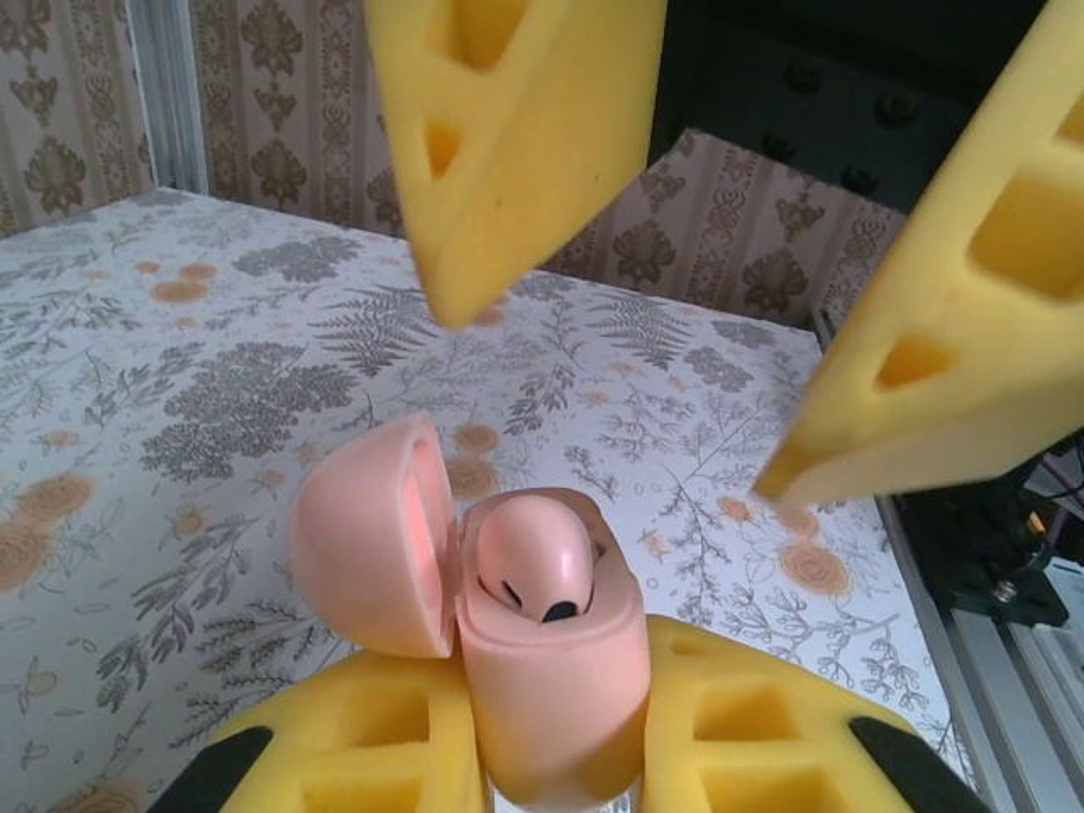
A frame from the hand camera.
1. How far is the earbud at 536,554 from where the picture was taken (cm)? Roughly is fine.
7
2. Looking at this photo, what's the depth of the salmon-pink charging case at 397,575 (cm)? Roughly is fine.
7
